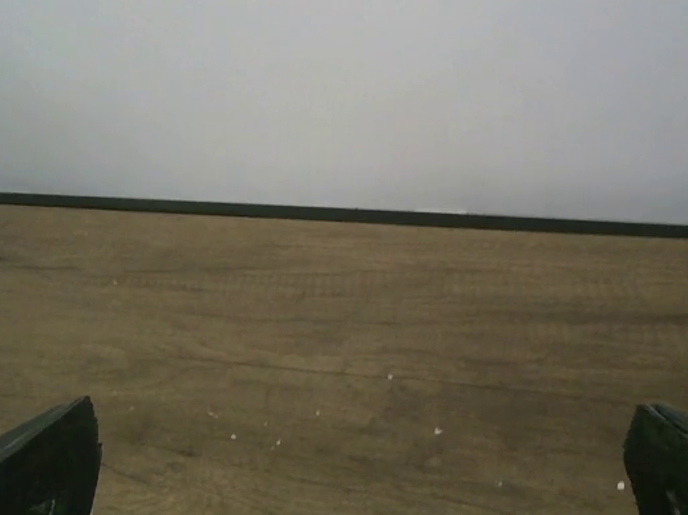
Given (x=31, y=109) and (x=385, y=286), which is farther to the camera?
(x=31, y=109)

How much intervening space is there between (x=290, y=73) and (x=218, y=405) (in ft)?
0.945

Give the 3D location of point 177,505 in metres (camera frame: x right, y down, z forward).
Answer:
(-0.107, 0.159, 0.340)

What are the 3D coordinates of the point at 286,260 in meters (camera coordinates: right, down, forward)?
(-0.053, 0.003, 0.487)

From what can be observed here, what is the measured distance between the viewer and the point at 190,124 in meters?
0.530

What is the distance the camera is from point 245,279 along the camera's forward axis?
0.477 metres

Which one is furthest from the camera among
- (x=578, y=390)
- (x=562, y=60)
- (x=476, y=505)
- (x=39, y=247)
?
(x=39, y=247)

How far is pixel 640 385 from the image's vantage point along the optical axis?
0.350 m

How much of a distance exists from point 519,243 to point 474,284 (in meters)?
0.066

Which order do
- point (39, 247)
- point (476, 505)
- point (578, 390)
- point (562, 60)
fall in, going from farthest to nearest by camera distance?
point (39, 247)
point (562, 60)
point (578, 390)
point (476, 505)

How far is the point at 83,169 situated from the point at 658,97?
595 millimetres

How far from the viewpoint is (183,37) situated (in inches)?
18.21

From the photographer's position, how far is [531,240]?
1.521 feet

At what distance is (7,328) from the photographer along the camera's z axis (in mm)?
473

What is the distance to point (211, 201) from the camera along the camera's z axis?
1.968ft

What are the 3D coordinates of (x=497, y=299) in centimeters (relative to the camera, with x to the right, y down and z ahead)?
(12.7, 3.4, 42.2)

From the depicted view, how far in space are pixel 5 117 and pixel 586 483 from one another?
2.145 feet

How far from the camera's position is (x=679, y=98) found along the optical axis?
401mm

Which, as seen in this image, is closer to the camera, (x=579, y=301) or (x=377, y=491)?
(x=377, y=491)

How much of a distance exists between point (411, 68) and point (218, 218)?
0.248 metres

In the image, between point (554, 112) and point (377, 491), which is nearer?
point (377, 491)

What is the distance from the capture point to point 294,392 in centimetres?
38.7

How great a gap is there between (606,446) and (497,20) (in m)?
0.317
